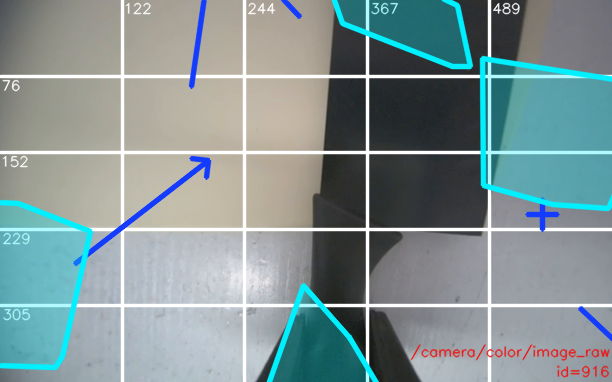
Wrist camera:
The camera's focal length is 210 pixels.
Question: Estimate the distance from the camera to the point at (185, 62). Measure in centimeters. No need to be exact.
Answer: 8 cm

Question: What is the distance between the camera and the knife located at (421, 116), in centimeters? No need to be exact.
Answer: 8 cm

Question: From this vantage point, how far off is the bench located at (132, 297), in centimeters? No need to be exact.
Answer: 9 cm

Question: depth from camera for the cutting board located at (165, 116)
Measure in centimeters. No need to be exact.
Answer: 8 cm

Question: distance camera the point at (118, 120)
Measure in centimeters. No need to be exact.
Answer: 8 cm

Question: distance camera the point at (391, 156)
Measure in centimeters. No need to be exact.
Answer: 9 cm

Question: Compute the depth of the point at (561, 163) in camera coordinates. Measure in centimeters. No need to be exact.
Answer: 9 cm

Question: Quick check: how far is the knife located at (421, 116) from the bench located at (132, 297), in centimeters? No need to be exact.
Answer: 14 cm

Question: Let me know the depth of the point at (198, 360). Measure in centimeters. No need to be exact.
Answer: 10 cm

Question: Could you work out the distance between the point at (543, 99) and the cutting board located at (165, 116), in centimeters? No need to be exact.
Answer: 15 cm

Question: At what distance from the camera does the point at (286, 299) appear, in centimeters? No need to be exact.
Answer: 10 cm

